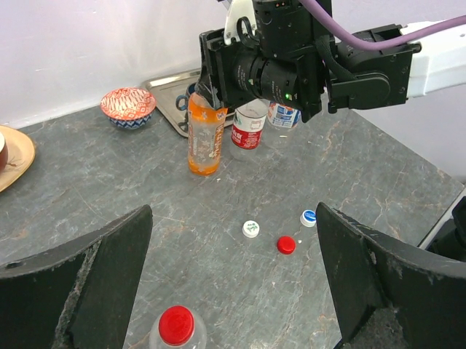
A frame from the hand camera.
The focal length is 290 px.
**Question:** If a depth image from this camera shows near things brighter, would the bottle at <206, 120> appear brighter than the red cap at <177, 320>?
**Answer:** no

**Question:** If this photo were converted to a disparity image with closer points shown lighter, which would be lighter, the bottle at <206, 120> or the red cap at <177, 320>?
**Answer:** the red cap

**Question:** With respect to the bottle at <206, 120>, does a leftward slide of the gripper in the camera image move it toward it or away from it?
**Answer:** toward it

